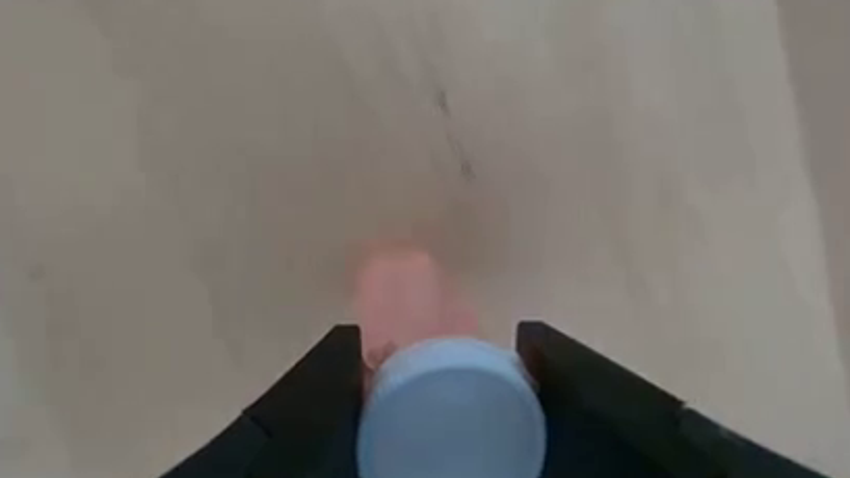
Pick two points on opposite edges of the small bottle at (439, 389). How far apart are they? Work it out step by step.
Real size ≈ 2.2 cm
Opposite edges: (365, 390), (532, 388)
Size in pixels = √((532 - 365)² + (390 - 388)²) = 167 px
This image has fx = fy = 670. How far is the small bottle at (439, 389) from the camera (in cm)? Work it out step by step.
Distance = focal length × real size / size in pixels = 670 × 2.2 / 167 = 8.8 cm
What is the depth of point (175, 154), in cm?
15.2
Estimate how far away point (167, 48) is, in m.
0.147
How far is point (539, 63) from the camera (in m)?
0.147
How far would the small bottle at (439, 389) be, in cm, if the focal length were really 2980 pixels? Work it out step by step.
Distance = focal length × real size / size in pixels = 2980 × 2.2 / 167 = 39.3 cm
